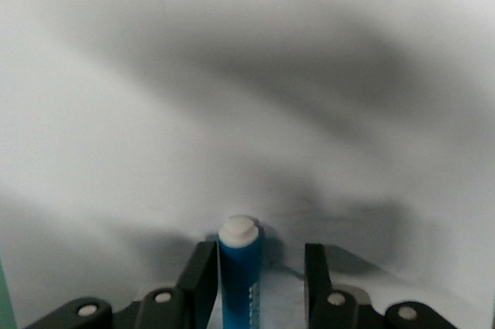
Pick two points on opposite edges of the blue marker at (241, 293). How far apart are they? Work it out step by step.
Actual size ≈ 1.5 cm
Edges: (221, 293), (258, 293)
Apparent size = 258 - 221 = 37 px
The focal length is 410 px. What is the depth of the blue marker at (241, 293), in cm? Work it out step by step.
Depth = focal length * actual size / apparent size = 410 * 1.5 / 37 = 16.6 cm
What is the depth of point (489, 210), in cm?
15.3
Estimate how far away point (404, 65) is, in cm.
14.1
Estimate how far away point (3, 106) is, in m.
0.158
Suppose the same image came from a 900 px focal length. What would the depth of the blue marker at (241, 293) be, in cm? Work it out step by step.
Depth = focal length * actual size / apparent size = 900 * 1.5 / 37 = 36.5 cm
